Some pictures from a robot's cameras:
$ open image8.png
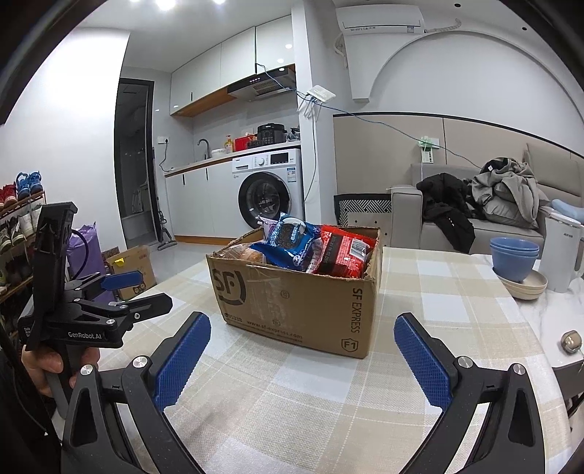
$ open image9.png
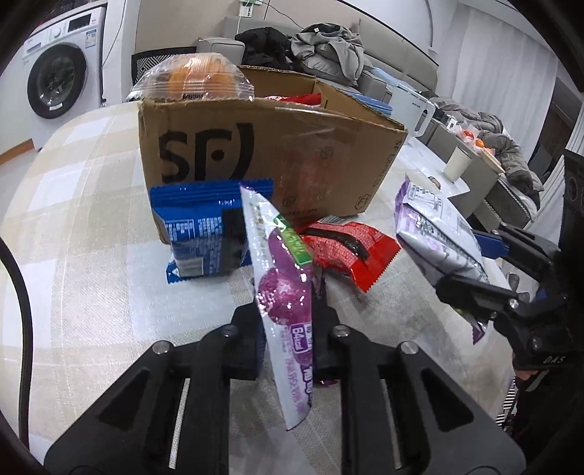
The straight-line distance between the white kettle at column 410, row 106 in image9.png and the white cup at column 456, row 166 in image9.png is 0.39m.
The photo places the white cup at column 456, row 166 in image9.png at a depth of 0.88m.
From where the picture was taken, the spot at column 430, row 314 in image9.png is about 0.22m away.
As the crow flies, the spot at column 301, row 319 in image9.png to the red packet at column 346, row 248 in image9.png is 0.13m.
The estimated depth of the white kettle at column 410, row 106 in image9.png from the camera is 0.88m.
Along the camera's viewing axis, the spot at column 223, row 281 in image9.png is 0.19m out.
